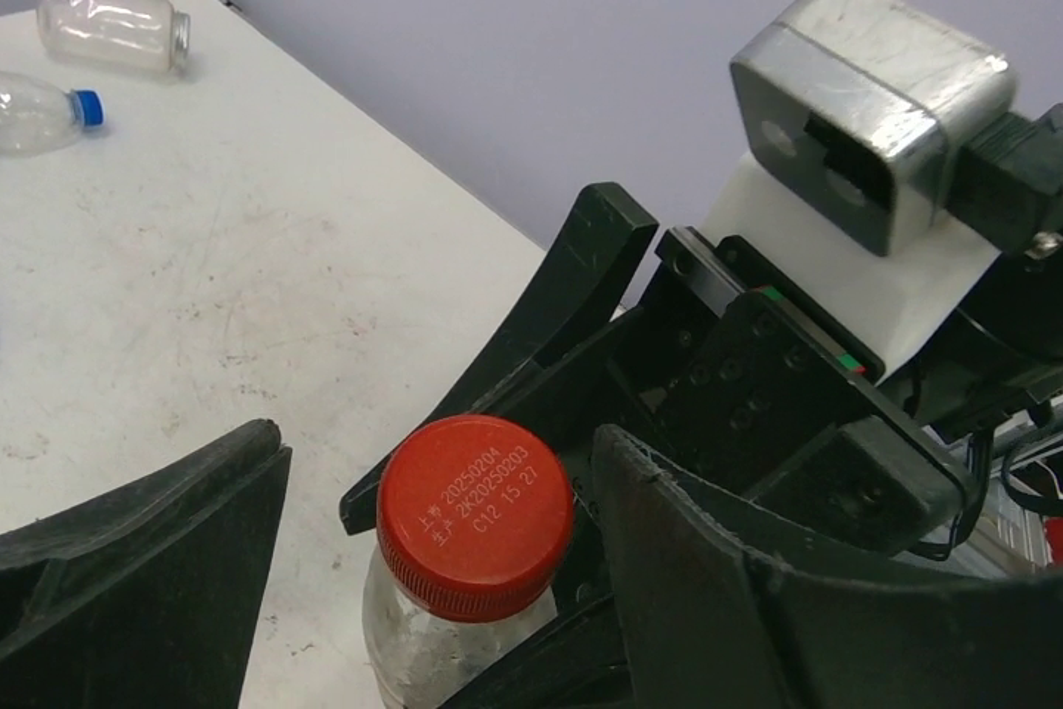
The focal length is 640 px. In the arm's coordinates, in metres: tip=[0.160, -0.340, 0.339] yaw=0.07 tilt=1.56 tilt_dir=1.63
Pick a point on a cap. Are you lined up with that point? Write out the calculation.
Cap: at (474, 514)
Spot straight below the gripper: (382, 507)
Error right in the image: about 0.002 m
Error up in the image: about -0.027 m
Image right, in the arm's axes = (cos(yaw), sin(yaw)) = (cos(0.07), sin(0.07)) = (0.998, 0.070)
Image up, in the arm's axes = (-sin(yaw), cos(yaw)) = (-0.070, 0.998)
Move = error right * image right + error up * image up = 0.002 * (0.998, 0.070) + (-0.027) * (-0.070, 0.998) = (0.004, -0.027) m
Target = tip + move = (0.160, -0.340) + (0.004, -0.027) = (0.164, -0.367) m
Distance to move = sqrt(0.004^2 + (-0.027)^2) = 0.027 m
Lined up (within 0.02 m)? 0.027 >= 0.02, so no
